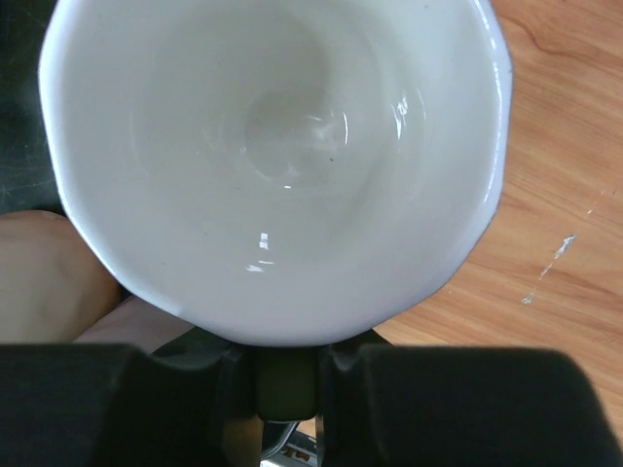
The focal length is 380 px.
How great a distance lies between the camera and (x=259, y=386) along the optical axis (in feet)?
0.254

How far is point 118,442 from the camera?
29 mm

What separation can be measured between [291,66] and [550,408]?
0.308 ft

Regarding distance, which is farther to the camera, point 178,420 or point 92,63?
point 92,63

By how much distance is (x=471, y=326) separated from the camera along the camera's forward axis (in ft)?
0.663

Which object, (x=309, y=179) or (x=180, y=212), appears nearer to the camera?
(x=180, y=212)

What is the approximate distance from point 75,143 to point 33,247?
134 mm

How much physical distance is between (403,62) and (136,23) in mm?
55

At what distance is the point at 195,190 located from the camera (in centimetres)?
8.9

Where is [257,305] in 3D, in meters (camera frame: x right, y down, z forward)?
(-0.011, 0.016, 0.082)

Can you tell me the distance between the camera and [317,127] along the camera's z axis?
10.7 centimetres

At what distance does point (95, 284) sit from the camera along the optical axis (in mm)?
191

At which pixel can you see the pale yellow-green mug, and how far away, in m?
(282, 146), 0.108 m

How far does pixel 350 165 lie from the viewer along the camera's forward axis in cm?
10.1

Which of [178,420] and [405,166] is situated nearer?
[178,420]

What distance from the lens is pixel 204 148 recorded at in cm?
9.5

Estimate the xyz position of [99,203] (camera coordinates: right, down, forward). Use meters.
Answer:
(-0.040, -0.005, 0.072)

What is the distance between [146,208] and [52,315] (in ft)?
0.395
